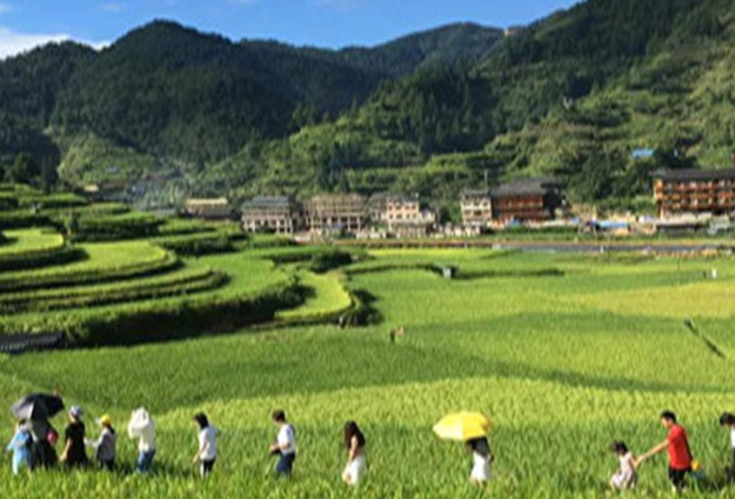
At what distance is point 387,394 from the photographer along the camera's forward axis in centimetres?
2428

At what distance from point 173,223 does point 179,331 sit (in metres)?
39.8

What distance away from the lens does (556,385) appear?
81.0 ft

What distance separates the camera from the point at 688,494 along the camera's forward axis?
1049cm

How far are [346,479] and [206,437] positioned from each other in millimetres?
2349

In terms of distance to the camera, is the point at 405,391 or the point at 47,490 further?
the point at 405,391

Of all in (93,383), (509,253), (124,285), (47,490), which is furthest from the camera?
(509,253)

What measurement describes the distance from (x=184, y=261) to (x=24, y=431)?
4195cm

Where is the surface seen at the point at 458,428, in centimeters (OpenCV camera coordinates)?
(133, 268, 1231)

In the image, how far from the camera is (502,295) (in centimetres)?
4727

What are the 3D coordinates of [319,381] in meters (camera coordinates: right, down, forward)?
(-1.62, 4.40, 26.82)

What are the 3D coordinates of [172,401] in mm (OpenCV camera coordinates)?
(-5974, 4674, 24284)

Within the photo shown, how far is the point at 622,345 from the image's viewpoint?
104 feet

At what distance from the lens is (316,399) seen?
78.2 feet

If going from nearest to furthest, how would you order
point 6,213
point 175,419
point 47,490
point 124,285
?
point 47,490 < point 175,419 < point 124,285 < point 6,213

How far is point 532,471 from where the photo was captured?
575 inches

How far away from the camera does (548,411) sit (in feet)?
70.6

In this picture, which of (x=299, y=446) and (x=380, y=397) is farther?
(x=380, y=397)

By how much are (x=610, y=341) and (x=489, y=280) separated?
24516 mm

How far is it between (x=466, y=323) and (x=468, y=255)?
4004cm

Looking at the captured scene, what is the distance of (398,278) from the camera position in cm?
5909

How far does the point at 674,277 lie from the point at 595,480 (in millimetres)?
47387

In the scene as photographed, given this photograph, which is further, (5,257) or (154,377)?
(5,257)
